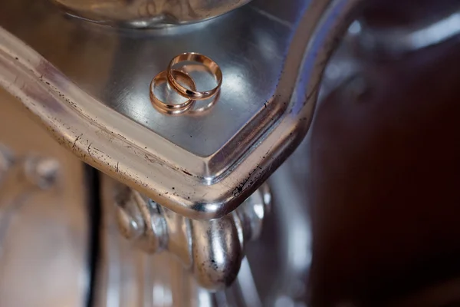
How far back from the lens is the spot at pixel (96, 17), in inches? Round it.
The spot at pixel (96, 17) has a depth from the camera of 11 in.
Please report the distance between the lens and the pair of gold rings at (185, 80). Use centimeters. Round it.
The pair of gold rings at (185, 80) appears at a camera distance of 27 cm.
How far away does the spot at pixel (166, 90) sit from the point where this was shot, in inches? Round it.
From the lens, the spot at pixel (166, 90) is about 11 in away.
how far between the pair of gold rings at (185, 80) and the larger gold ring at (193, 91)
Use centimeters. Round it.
The real-world distance between the pair of gold rings at (185, 80) and the larger gold ring at (193, 91) is approximately 1 cm.
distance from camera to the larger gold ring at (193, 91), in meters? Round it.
Looking through the camera, the larger gold ring at (193, 91) is about 0.27 m away.
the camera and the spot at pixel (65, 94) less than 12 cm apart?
no
